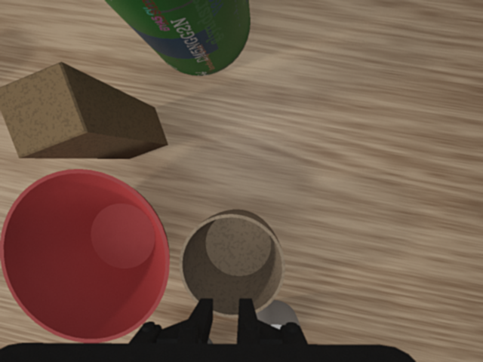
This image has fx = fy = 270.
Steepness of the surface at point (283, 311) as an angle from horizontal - 86°
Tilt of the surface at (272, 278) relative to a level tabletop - 84°
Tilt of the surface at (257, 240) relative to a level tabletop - 0°
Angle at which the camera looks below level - 84°
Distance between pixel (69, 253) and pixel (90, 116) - 5 inches
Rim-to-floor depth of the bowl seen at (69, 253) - 2 inches
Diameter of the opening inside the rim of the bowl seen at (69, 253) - 4 inches
